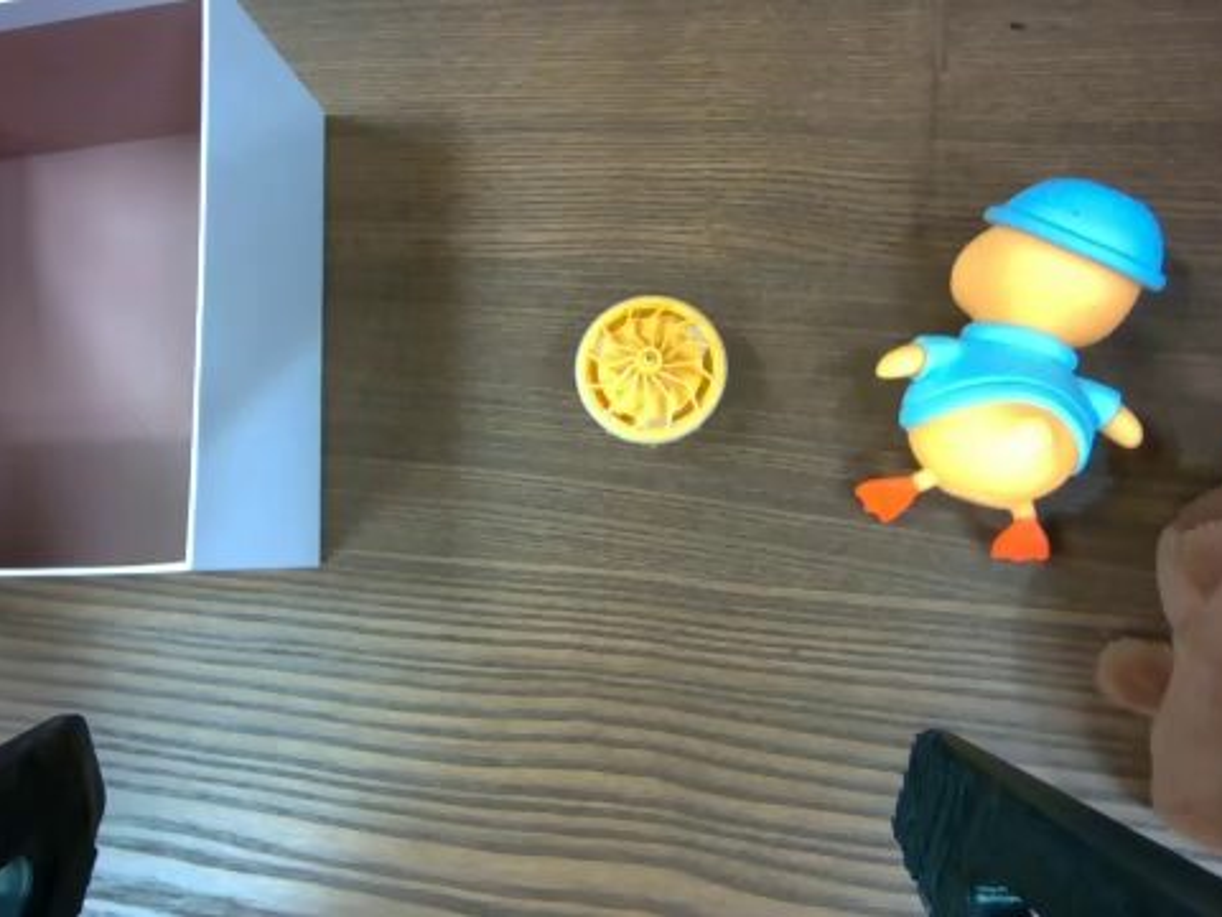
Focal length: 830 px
Input: Packing a shelf left to right in the order shown in the photo, does the yellow disc go in after or before the duck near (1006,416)?
Output: Before
Input: Suppose the photo is turned upside down. Does the blue hat end up nearer the top than the yellow disc?
Output: No
Input: If a cloth were dragged sideways across the view toward the right, which would be the final one it met, the yellow disc or the duck?
Output: The duck
Input: If the blue hat swapped spots with whatever lies at the centre of the frame, would the blue hat head left or right?
Output: Left
